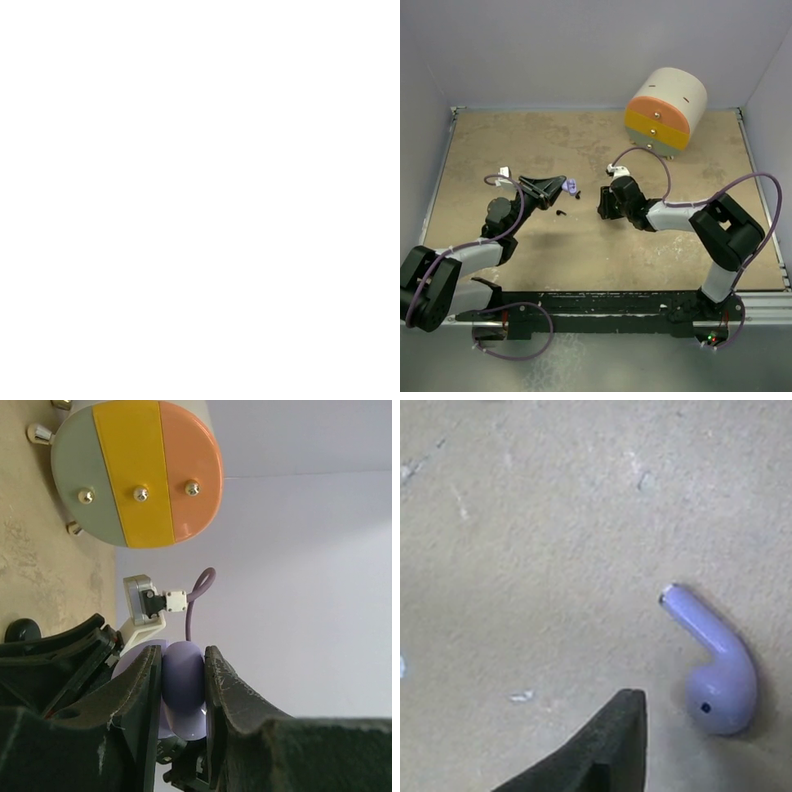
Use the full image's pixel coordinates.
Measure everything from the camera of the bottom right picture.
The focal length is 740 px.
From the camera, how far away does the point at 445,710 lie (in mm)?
190

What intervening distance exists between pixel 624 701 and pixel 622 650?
3.1 centimetres

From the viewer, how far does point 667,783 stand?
163 mm

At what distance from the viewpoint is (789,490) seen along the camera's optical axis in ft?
0.481

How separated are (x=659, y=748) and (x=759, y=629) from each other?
0.117ft

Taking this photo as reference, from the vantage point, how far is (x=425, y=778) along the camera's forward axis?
0.194 m

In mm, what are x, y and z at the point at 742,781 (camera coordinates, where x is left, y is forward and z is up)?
(-31, 155, -40)

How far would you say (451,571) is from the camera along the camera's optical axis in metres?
0.186

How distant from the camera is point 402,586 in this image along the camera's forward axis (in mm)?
194

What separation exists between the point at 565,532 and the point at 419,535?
0.133 feet

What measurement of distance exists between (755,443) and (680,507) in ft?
0.069

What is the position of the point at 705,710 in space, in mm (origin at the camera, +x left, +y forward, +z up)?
(-23, 154, -24)

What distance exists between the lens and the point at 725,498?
0.153m

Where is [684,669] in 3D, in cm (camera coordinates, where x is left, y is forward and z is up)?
(-1.9, 15.9, -1.6)

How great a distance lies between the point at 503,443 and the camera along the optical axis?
0.177 m

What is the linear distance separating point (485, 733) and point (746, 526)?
8.2 centimetres

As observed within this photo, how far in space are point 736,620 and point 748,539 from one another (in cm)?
1.7

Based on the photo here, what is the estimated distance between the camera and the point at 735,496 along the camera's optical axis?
0.499 feet
